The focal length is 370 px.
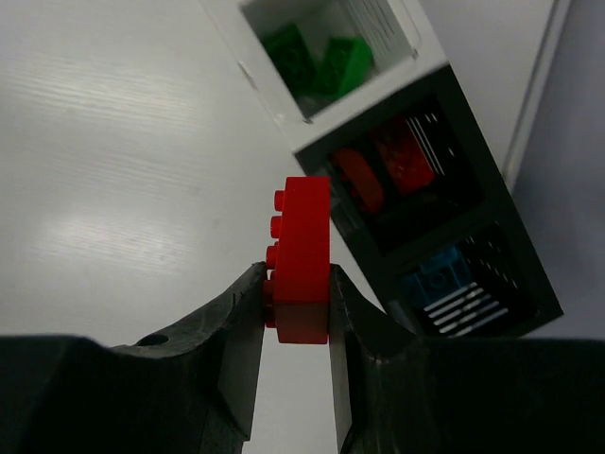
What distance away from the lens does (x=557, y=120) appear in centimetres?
36.0

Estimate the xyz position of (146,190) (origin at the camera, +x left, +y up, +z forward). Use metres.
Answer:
(0.157, 0.033, 0.357)

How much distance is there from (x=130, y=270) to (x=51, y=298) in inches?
3.55

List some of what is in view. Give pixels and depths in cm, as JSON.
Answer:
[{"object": "black container", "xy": [435, 236], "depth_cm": 23.9}, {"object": "white container", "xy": [364, 96], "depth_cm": 22.0}, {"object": "red lego", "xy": [302, 236], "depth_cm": 14.5}]

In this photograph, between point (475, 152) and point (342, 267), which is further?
point (342, 267)

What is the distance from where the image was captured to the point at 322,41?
309 millimetres

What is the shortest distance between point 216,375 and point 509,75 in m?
0.38

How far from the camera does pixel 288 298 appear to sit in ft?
0.42

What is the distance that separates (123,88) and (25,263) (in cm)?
20.4

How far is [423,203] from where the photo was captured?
0.30 metres

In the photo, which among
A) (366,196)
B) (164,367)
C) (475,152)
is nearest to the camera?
(164,367)

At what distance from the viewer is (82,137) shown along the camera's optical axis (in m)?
0.34

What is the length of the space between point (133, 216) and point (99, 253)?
2.14 inches

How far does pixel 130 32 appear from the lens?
326 mm

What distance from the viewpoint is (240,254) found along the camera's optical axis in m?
0.37

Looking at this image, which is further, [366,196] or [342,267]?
[342,267]

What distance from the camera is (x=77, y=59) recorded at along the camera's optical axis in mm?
329

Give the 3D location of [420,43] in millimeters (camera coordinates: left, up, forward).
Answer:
(-64, 105, 213)
